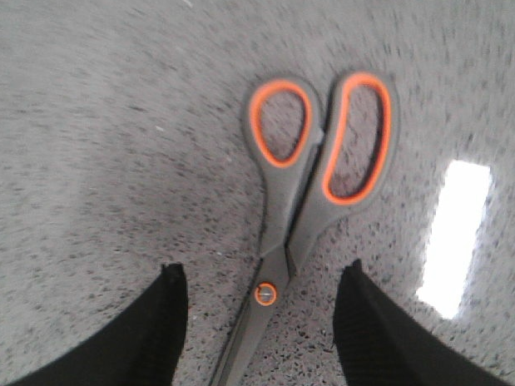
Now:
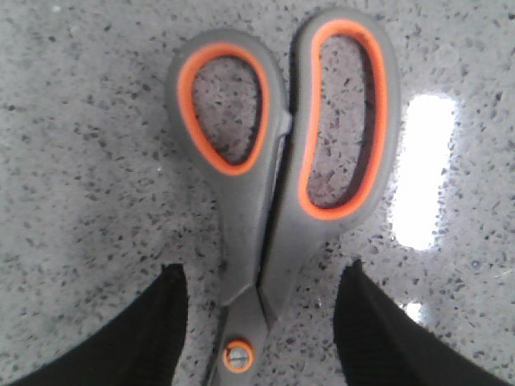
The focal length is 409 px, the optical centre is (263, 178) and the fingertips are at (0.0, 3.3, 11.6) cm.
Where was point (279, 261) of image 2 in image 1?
[303, 230]
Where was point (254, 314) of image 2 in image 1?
[280, 266]
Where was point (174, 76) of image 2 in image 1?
[249, 99]
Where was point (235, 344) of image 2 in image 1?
[265, 285]
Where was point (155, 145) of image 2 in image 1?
[228, 143]
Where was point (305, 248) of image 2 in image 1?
[322, 222]
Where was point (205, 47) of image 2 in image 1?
[272, 83]
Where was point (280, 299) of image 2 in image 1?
[300, 256]
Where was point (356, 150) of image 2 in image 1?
[367, 162]
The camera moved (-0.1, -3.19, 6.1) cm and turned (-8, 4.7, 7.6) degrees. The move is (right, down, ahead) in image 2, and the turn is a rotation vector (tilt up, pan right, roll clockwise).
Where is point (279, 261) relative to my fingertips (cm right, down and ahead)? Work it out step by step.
Same point in image 1: (303, 230)
Lens distortion: small
Without the rotation = (303, 230) rotated by (8, -4.7, -7.6) degrees = (272, 169)
Disparity in y = 169 − 261 = -92 px
Pixels from centre = 169 − 178 = -9 px
Depth = (focal length × move down − pixels from centre × move ahead) ÷ disparity = (409 × (-3.19) − (-9) × 6.1) ÷ (-92) = (-1304.71 − (-54.9)) ÷ (-92) = -1249.81 ÷ (-92) = 13.6 cm
Right of the camera = (x − centre x) × depth ÷ focal length = (279 − 263) × 13.6 ÷ 409 = 0.5 cm
Down from the camera = (y − centre y) × depth ÷ focal length = (261 − 178) × 13.6 ÷ 409 = 2.8 cm
From the fingertips = (right, down, depth) − fingertips = (0.5, 2.8, 13.6) − (0.0, 3.3, 11.6) = (0.5, -0.5, 2.0) cm
Between the fingers? no
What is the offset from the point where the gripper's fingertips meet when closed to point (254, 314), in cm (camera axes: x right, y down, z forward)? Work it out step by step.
Same point in image 1: (280, 266)
Lens distortion: small
Without the rotation = (280, 266) rotated by (8, -4.7, -7.6) degrees = (254, 207)
Disparity in y = 207 − 314 = -107 px
Pixels from centre = 207 − 178 = 29 px
Depth = (focal length × move down − pixels from centre × move ahead) ÷ disparity = (409 × (-3.19) − 29 × 6.1) ÷ (-107) = (-1304.71 − 176.9) ÷ (-107) = -1481.61 ÷ (-107) = 13.8 cm
Right of the camera = (x − centre x) × depth ÷ focal length = (254 − 263) × 13.8 ÷ 409 = -0.3 cm
Down from the camera = (y − centre y) × depth ÷ focal length = (314 − 178) × 13.8 ÷ 409 = 4.6 cm
From the fingertips = (right, down, depth) − fingertips = (-0.3, 4.6, 13.8) − (0.0, 3.3, 11.6) = (-0.3, 1.3, 2.2) cm
Between the fingers? no
